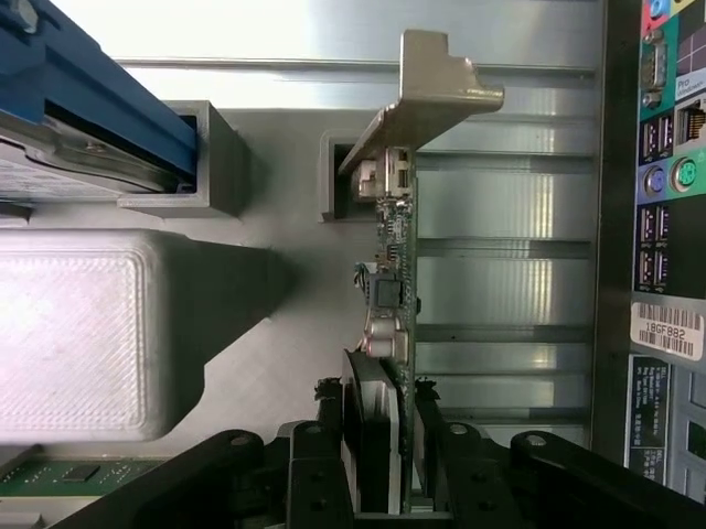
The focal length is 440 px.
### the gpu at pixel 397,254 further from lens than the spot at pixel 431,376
no

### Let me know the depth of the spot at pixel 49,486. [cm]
about 17.5 cm

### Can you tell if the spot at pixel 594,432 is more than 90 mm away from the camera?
yes

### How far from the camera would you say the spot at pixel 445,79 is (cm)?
about 7.4 cm

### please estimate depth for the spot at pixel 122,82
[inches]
about 4.1 in

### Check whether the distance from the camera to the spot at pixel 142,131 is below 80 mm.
no

